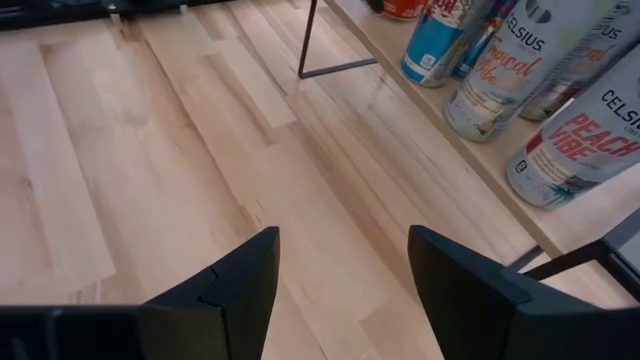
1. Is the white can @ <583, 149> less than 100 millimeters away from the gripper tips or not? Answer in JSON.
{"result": false}
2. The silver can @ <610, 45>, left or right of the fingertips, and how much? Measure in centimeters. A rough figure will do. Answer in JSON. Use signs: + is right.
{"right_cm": 21}
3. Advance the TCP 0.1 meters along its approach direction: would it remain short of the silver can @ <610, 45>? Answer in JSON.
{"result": true}
